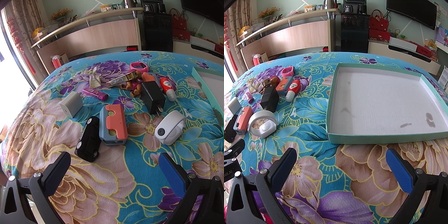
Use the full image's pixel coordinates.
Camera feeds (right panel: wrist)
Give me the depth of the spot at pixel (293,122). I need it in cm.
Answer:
18.6 cm
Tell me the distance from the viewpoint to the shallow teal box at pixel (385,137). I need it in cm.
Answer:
13.2 cm
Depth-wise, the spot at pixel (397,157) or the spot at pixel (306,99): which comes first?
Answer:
The spot at pixel (397,157)
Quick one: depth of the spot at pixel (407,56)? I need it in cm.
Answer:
105.3 cm
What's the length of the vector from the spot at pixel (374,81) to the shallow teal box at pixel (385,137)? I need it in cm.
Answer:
18.4 cm
